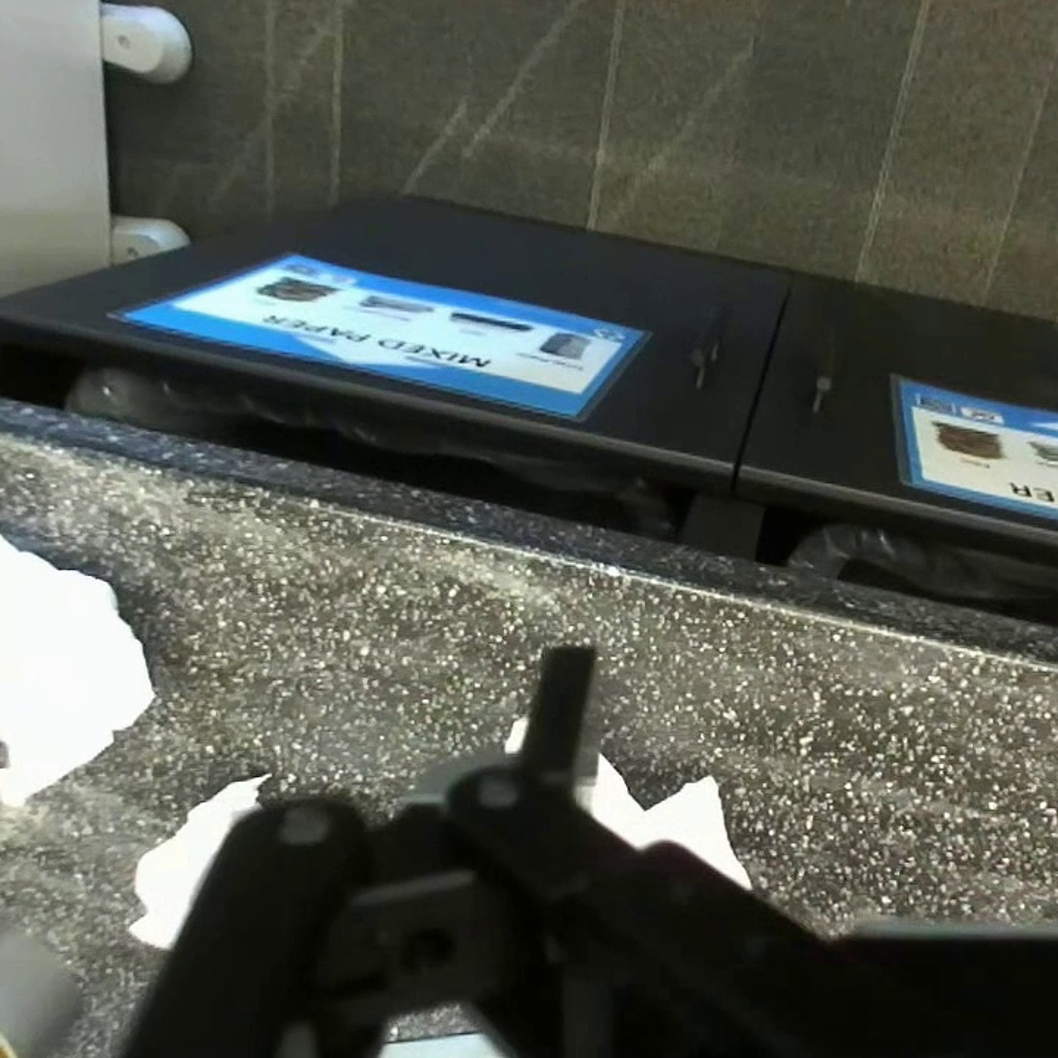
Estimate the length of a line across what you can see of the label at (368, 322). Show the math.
Physical size: about 28.1 cm
Edge pixels: (203, 287), (613, 375)
Apparent size = sqrt((613 - 203)^2 + (375 - 287)^2) = 419 px
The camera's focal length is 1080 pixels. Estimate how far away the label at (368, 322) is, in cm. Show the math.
Depth = focal length * physical size / apparent size = 1080 * 28.1 / 419 = 72.4 cm
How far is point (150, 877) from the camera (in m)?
0.532
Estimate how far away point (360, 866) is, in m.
0.104
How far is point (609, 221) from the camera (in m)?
1.223
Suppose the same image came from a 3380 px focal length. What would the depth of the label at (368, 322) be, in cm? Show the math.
Depth = focal length * physical size / apparent size = 3380 * 28.1 / 419 = 226.7 cm
